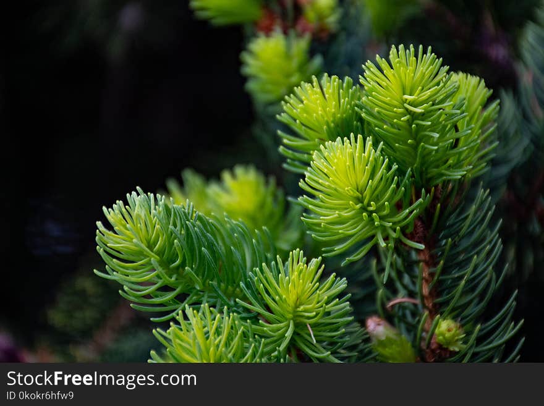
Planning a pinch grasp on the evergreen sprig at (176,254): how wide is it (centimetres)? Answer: About 3.7 centimeters.
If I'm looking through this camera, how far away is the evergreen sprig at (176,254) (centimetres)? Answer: Maybe 28.0 centimeters.
